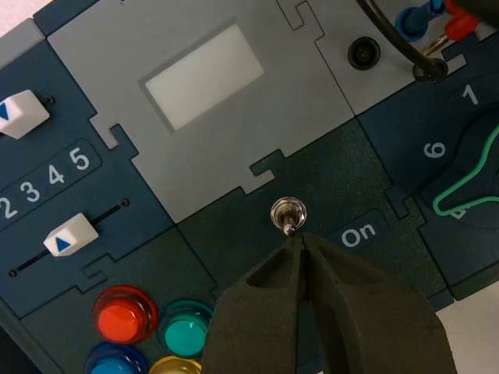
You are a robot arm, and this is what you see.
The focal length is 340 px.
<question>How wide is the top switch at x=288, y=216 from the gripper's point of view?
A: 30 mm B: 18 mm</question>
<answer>B</answer>
